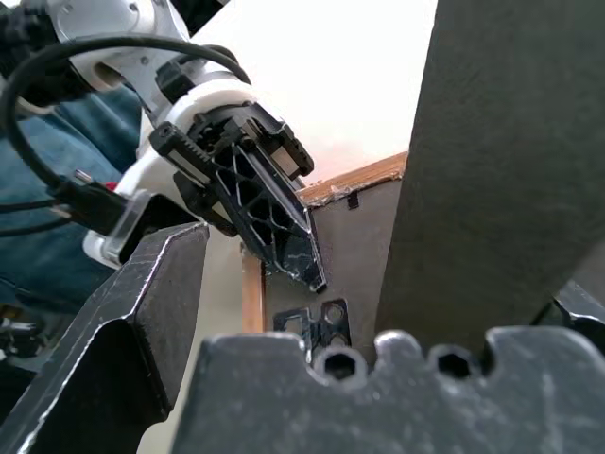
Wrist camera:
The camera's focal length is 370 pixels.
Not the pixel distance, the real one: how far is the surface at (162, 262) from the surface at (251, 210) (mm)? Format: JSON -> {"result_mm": 81}
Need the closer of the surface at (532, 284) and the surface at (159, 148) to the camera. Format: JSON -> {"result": "surface at (532, 284)"}
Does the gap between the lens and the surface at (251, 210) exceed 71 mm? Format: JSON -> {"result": true}
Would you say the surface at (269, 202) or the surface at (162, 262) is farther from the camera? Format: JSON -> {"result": "surface at (269, 202)"}
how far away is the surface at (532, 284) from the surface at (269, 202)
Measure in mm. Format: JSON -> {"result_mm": 103}
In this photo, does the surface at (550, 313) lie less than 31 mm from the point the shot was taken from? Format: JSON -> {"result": false}
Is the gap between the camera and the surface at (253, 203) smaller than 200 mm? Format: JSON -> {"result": true}
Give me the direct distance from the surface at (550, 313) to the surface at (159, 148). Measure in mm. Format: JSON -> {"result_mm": 130}
